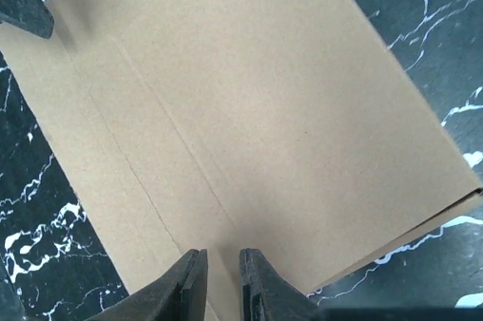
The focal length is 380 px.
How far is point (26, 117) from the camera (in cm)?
31.2
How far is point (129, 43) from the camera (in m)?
0.179
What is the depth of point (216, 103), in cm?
17.2
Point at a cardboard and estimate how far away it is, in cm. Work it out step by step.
Location: (220, 117)
Opposite edges: (95, 228), (374, 32)
Apparent size = √((374 - 95)² + (228 - 32)²) = 341 px
Real size ≈ 15.5 cm
Distance = focal length × real size / apparent size = 380 × 15.5 / 341 = 17.3 cm
